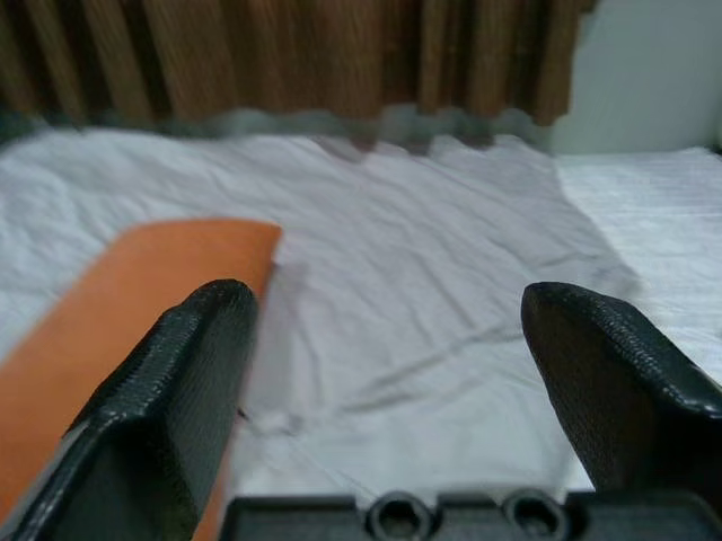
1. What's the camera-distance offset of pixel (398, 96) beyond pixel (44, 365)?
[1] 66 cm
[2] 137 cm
1
